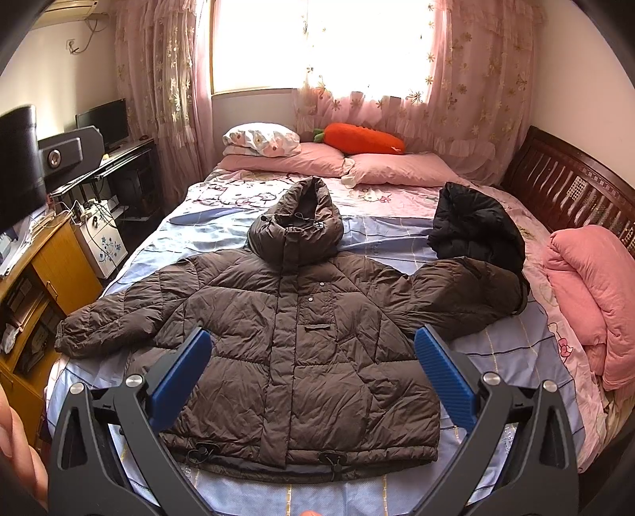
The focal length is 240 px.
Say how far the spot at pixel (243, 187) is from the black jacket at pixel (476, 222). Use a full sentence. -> The spot at pixel (243, 187) and the black jacket at pixel (476, 222) sit about 92.3 cm from each other.
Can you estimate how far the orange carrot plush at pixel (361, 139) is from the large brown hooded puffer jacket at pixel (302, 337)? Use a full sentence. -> Measured point to point, the large brown hooded puffer jacket at pixel (302, 337) and the orange carrot plush at pixel (361, 139) are 118.9 cm apart.
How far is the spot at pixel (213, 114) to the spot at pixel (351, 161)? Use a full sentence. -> The segment joining the spot at pixel (213, 114) and the spot at pixel (351, 161) has a length of 98.3 cm.
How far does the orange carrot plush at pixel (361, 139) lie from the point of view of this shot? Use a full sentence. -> Along the camera's viewing axis, the orange carrot plush at pixel (361, 139) is 125.6 cm out.
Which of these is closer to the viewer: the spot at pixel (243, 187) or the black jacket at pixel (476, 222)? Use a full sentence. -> Of the spot at pixel (243, 187) and the black jacket at pixel (476, 222), the shallower in depth is the black jacket at pixel (476, 222).
